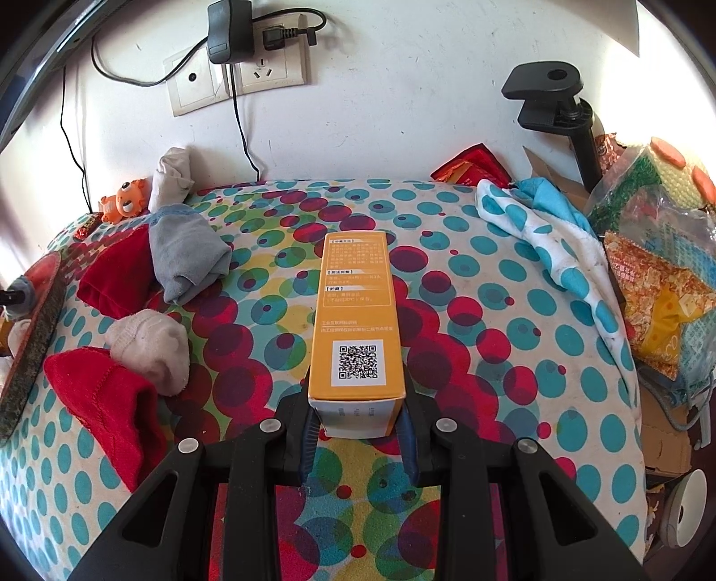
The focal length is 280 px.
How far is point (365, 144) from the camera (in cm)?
26.2
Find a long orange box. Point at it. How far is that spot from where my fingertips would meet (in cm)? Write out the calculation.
Where the fingertips would meet: at (359, 379), depth ≈ 12.9 cm
Long orange box: at (358, 313), depth ≈ 10.2 cm
Ahead = object depth - fingertip depth = 10.2 - 12.9 = -2.7 cm
Right of the fingertips ≈ -0.1 cm
Down from the fingertips ≈ -3.3 cm
Distance = √(ahead² + right² + down²) = √((-2.7)² + (-0.1)² + (-3.3)²) = 4.3 cm
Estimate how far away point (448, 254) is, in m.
0.197
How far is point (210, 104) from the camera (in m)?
0.218
